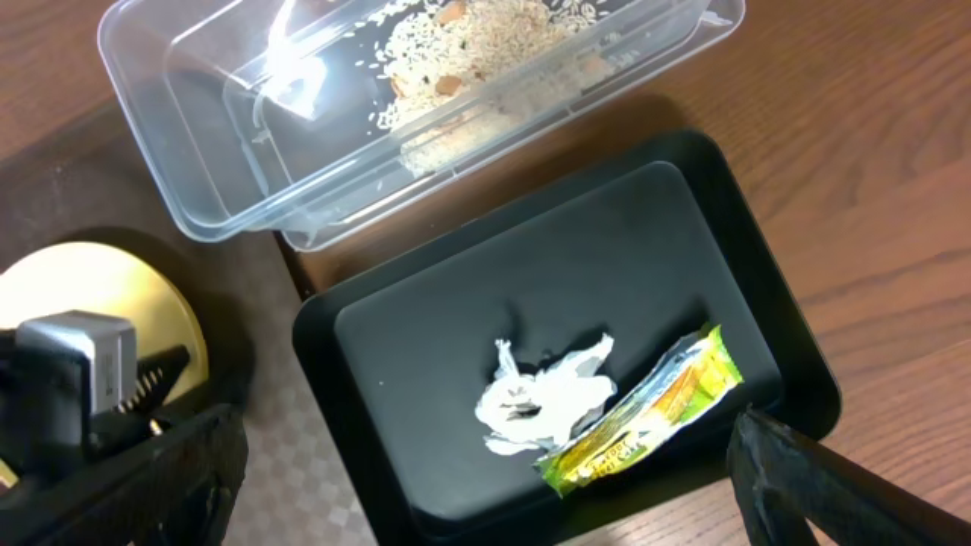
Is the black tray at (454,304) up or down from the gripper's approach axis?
Down.
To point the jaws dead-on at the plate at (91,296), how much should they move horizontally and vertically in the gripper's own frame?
Left: 11.2in; down: 3.7in.
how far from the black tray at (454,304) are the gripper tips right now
Around 9.0in.
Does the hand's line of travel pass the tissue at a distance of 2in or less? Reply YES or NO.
NO.
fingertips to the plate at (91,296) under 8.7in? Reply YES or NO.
NO.
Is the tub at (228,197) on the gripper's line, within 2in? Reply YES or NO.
NO.
